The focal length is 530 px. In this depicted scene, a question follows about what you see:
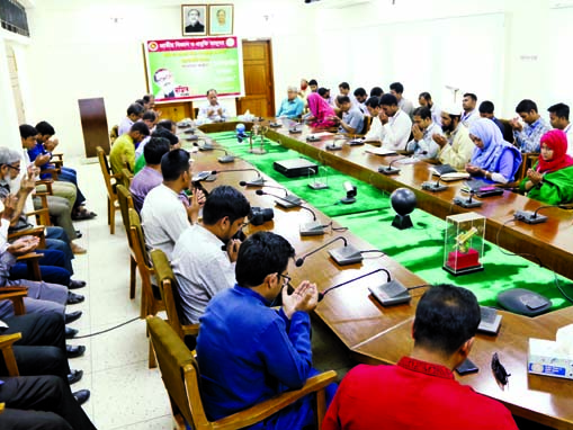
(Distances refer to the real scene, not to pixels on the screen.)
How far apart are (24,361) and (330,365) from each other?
4.19 ft

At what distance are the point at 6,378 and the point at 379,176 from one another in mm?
2779

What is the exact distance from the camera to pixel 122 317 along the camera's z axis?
3415mm

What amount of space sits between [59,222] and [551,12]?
17.3ft

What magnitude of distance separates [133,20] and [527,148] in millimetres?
7083

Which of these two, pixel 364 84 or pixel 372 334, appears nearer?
pixel 372 334

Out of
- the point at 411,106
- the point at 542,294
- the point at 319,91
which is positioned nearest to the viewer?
the point at 542,294

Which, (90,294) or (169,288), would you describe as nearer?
(169,288)

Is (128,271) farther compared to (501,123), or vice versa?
(501,123)

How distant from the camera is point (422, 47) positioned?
7409mm

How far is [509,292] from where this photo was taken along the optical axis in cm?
209

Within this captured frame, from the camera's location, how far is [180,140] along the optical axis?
6.14m

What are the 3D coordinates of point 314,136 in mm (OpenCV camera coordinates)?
(305, -846, 5720)

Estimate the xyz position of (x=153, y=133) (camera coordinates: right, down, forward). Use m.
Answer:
(-1.18, -0.73, 4.75)

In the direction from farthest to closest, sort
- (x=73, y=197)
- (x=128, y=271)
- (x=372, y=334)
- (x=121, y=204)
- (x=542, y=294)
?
(x=73, y=197) → (x=128, y=271) → (x=121, y=204) → (x=542, y=294) → (x=372, y=334)

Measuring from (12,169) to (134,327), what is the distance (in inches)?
59.8

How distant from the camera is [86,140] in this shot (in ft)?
29.6

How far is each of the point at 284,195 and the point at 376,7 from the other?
5.96 metres

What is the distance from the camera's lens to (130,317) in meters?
3.41

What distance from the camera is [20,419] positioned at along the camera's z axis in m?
1.78

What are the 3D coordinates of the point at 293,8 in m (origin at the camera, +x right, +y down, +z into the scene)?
(0.13, -3.99, 10.23)

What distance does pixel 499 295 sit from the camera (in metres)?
2.08

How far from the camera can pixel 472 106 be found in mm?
5953
